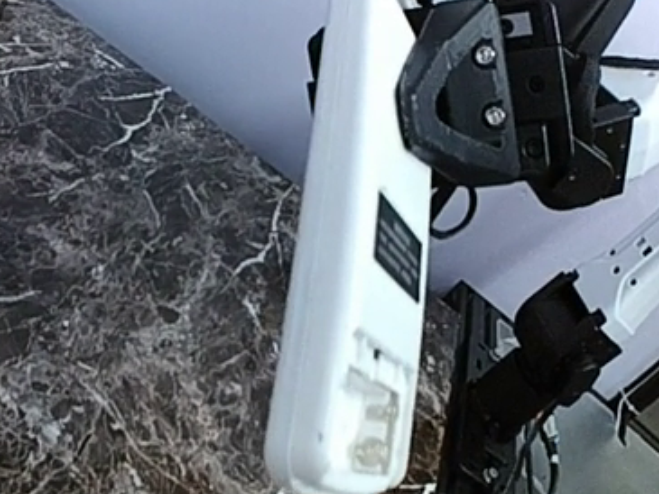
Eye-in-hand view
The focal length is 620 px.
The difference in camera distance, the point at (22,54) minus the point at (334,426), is 40.1 cm.
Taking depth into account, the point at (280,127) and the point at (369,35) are 58.0 cm apart.
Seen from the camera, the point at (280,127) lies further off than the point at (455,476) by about 24.5 cm.
